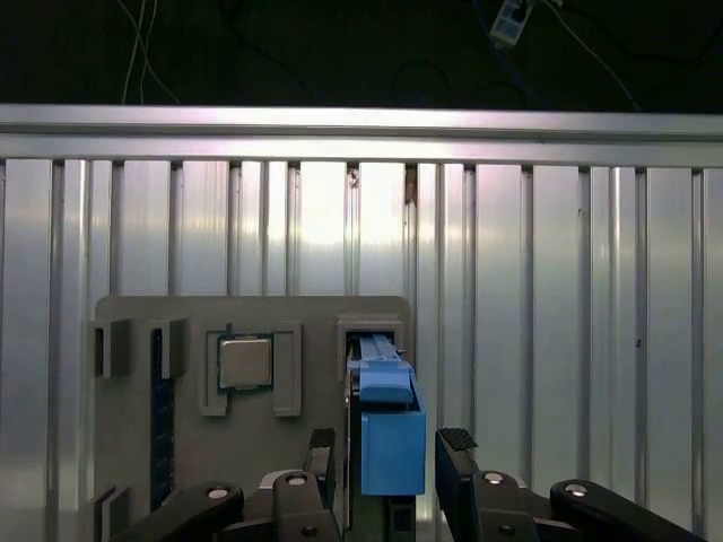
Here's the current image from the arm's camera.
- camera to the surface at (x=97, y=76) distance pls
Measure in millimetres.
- Close to 1128 mm.
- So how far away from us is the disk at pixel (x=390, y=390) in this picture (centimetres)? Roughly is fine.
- About 14 cm from the camera.
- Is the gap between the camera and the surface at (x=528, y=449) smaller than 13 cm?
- no
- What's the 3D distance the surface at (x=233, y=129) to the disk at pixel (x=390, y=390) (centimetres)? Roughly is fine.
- About 23 cm, straight-line.
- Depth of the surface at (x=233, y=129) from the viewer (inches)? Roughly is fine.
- Estimated at 12 in.
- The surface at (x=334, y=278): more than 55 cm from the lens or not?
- no
